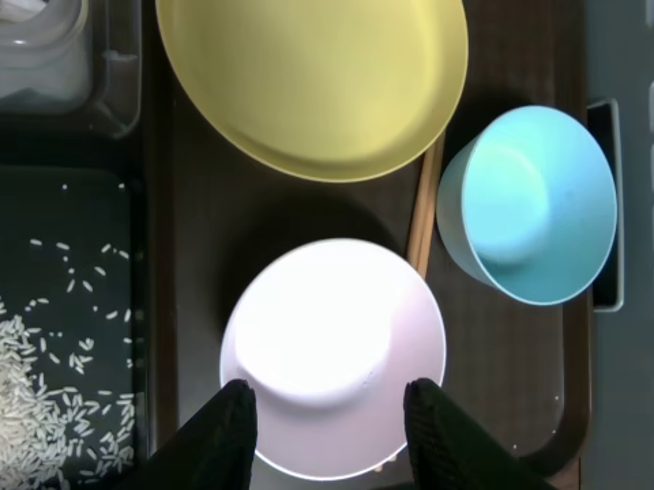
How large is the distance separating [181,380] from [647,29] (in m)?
0.362

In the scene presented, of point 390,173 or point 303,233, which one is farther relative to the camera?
point 390,173

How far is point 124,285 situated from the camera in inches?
9.01

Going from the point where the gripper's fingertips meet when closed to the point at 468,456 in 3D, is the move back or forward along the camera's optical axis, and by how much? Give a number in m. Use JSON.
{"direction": "back", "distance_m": 0.034}

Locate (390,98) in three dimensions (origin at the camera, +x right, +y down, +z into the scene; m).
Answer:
(0.040, -0.093, 0.281)

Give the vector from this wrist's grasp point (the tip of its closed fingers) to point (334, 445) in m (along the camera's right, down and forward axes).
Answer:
(0.005, 0.074, 0.142)

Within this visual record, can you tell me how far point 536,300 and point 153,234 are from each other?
221mm

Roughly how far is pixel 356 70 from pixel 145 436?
24.0cm

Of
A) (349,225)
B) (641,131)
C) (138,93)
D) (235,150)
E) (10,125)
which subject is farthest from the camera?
(641,131)

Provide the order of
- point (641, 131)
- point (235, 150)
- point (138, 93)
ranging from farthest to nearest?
point (641, 131)
point (235, 150)
point (138, 93)

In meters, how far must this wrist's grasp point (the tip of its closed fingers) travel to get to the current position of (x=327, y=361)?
0.169

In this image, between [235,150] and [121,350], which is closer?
[121,350]

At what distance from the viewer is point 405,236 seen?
28.5 cm

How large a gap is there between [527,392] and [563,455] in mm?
51

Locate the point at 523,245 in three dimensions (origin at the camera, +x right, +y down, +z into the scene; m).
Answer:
(0.138, 0.000, 0.311)

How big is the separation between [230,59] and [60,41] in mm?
125

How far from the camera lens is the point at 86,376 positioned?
22.2cm

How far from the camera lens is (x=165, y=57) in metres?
0.236

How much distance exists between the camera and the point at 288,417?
243 millimetres

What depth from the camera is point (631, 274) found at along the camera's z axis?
0.297 metres

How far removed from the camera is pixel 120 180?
0.228m

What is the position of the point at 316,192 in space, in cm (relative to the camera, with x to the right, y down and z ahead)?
(-0.6, -3.1, 26.5)

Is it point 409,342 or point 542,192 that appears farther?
point 542,192

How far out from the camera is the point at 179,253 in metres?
0.238

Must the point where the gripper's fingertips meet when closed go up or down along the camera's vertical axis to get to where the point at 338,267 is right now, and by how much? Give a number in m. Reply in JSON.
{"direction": "up", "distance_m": 0.022}

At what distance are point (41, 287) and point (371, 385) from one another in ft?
0.600

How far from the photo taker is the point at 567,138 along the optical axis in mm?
281
